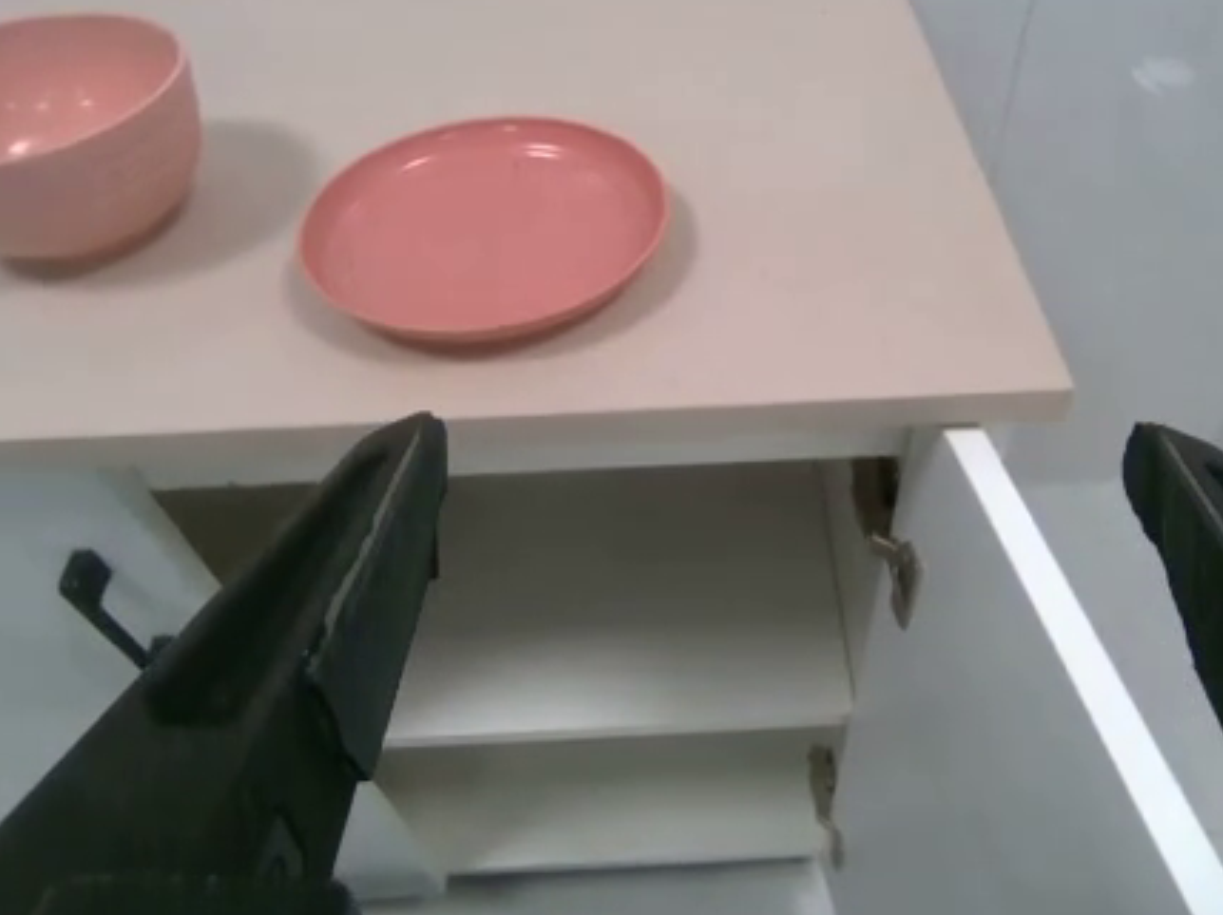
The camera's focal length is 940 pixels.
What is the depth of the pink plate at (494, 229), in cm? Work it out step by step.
Real size ~ 16.9 cm
Edges: (304, 261), (664, 201)
Apparent size = sqrt((664 - 304)**2 + (261 - 201)**2) = 365 px
Depth = focal length * real size / apparent size = 940 * 16.9 / 365 = 43.5 cm
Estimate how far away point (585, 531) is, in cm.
79.6
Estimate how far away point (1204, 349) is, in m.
1.265
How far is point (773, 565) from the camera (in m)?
0.774
